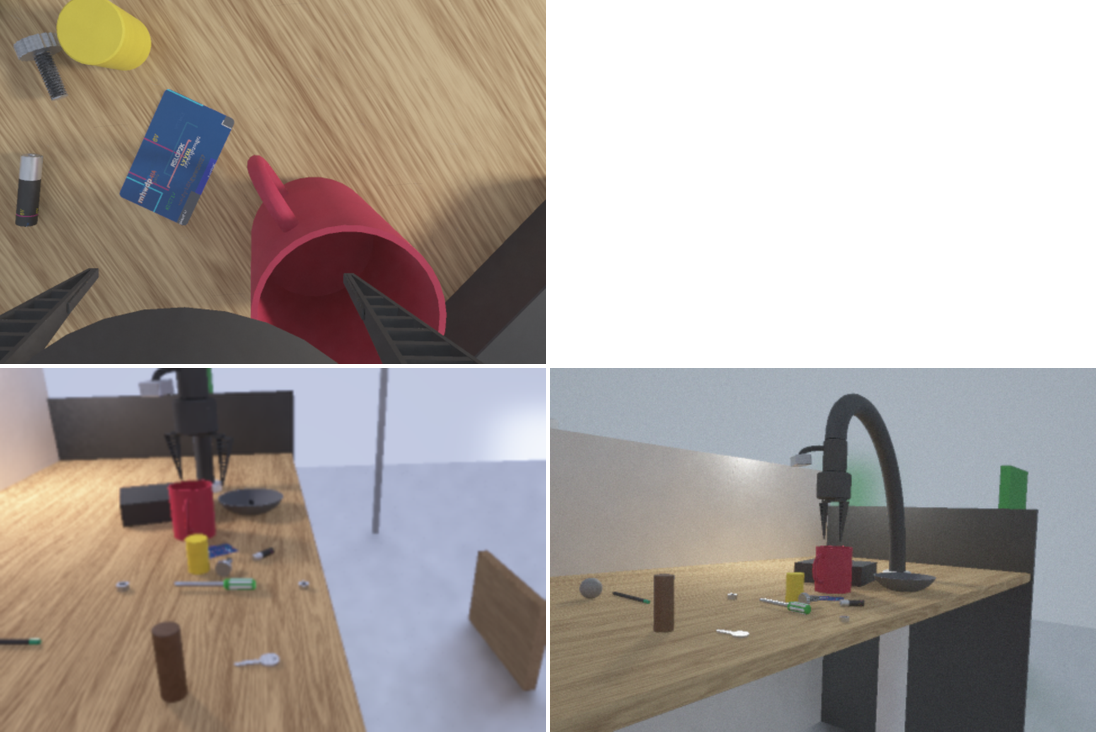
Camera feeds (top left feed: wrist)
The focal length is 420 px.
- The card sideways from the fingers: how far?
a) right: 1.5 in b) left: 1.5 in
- b)
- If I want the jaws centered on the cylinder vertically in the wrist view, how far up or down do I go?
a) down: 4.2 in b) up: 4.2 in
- b)
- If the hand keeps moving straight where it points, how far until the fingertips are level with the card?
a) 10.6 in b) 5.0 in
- b)
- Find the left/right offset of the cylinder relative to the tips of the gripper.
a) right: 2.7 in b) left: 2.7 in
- b)
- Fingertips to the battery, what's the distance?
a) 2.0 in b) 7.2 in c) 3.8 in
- b)
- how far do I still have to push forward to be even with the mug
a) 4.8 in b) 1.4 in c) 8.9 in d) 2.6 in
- a)
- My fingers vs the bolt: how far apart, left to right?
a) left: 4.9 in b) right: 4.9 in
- a)
